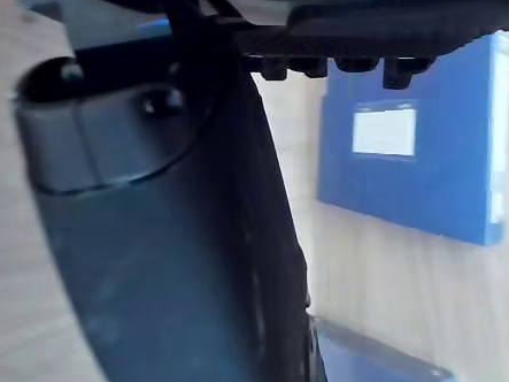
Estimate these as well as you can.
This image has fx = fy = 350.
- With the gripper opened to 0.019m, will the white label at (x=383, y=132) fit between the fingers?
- No.
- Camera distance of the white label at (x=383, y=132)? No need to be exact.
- 32cm.
